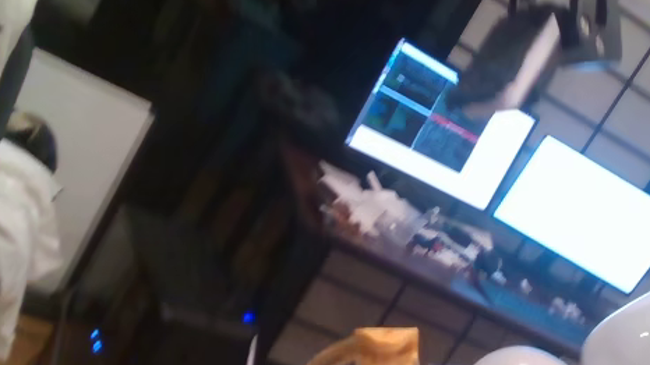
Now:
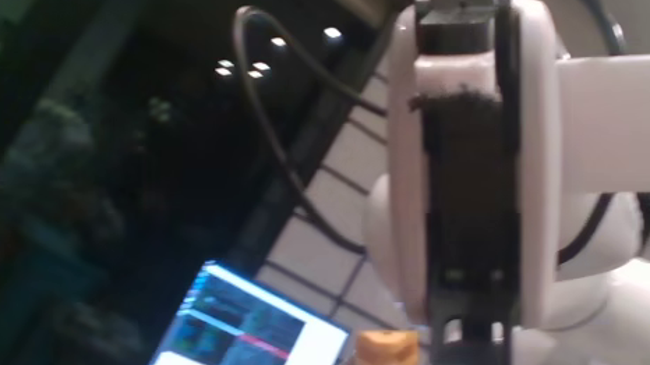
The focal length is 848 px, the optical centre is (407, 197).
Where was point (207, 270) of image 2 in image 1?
[399, 49]
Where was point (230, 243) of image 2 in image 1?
[422, 21]
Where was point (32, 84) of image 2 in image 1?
out of view
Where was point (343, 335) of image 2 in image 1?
[532, 122]
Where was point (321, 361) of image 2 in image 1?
[509, 145]
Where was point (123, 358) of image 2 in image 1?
[322, 131]
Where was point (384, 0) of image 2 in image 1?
out of view
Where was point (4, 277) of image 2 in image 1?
[214, 46]
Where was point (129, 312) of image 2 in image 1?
[325, 86]
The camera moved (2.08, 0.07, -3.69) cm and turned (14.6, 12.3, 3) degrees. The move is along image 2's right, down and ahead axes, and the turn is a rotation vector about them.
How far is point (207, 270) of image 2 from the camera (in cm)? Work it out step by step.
Same point in image 1: (399, 49)
Lens distortion: small
With the camera's turn undone = (399, 49) rotated by (-14.6, -12.3, -3) degrees = (212, 272)
Shift in x = 212 - 207 = 5 px, too small to triangulate
Depth ≈ 208.2 cm
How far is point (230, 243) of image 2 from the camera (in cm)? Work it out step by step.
Same point in image 1: (422, 21)
Lens distortion: small
With the camera's turn undone = (422, 21) rotated by (-14.6, -12.3, -3) degrees = (235, 243)
Shift in x = 235 - 230 = 5 px, too small to triangulate
Depth ≈ 307.0 cm
